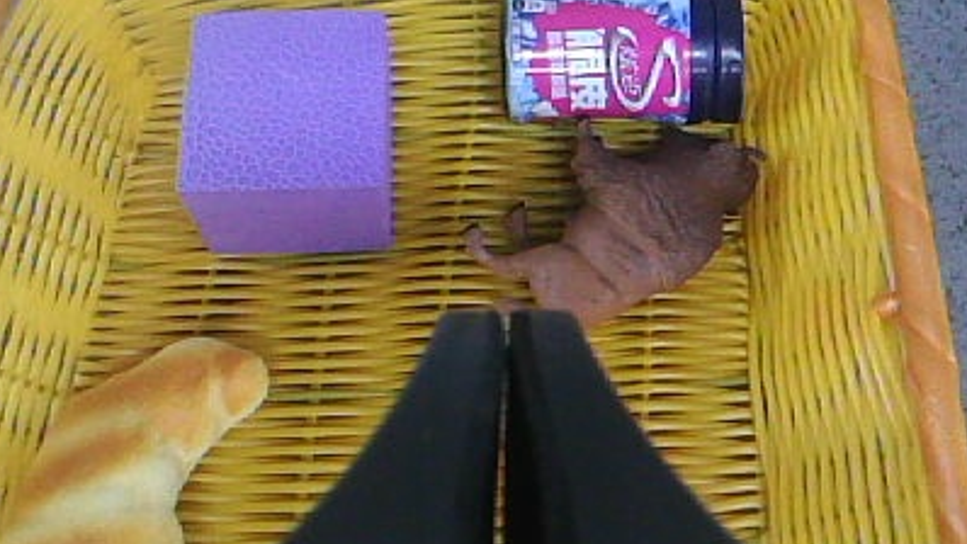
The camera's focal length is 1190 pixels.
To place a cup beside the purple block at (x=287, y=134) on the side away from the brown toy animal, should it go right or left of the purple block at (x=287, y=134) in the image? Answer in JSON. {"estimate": "left"}
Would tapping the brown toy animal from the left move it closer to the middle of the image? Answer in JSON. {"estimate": "no"}
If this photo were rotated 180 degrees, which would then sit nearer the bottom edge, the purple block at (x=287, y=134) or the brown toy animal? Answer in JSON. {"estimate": "the purple block"}
